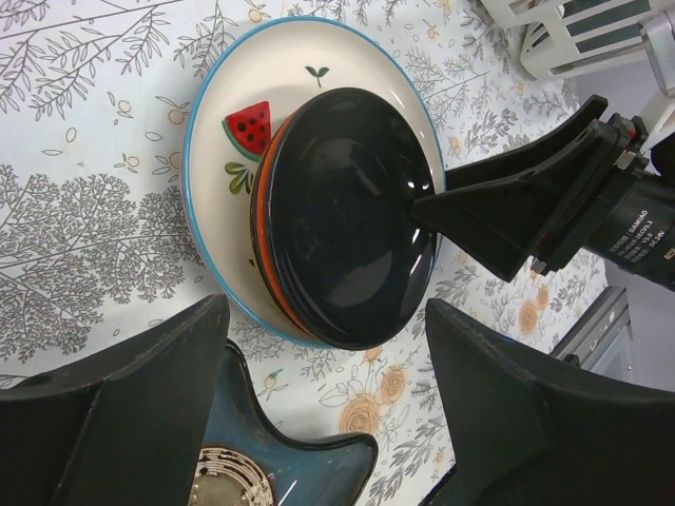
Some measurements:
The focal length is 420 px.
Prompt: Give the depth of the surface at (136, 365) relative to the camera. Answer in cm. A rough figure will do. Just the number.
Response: 8

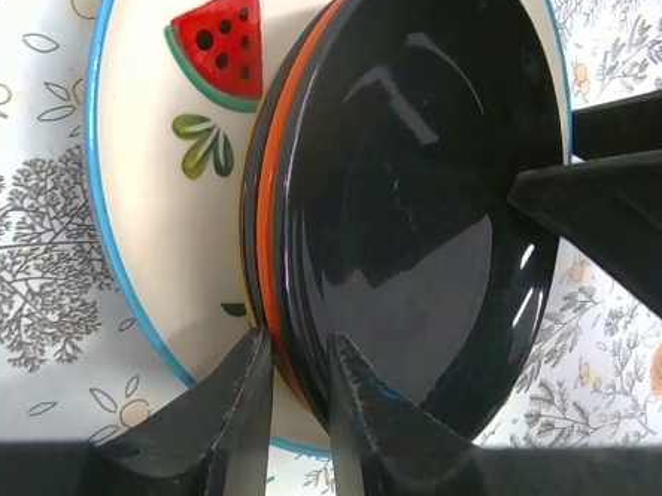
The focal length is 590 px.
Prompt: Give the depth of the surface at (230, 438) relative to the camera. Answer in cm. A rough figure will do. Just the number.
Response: 8

